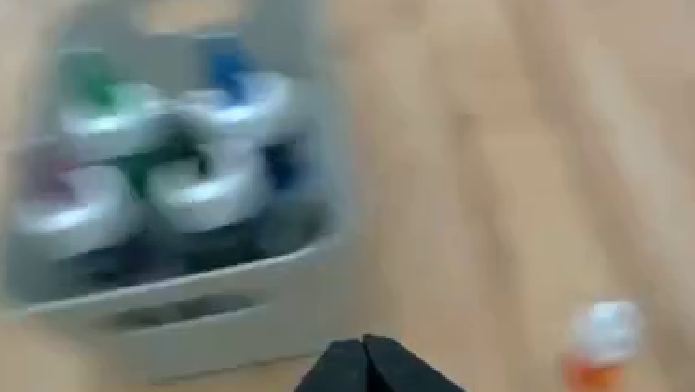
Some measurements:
### Looking at this photo, what's the depth of the spot at (144, 239)? Use cm. Number only.
20.6

### Depth estimate for the spot at (498, 163), please. Use cm. Number only.
29.9

### Measure how much further back the spot at (394, 36) is relative to the spot at (626, 92). Use cm. Number only.
6.6

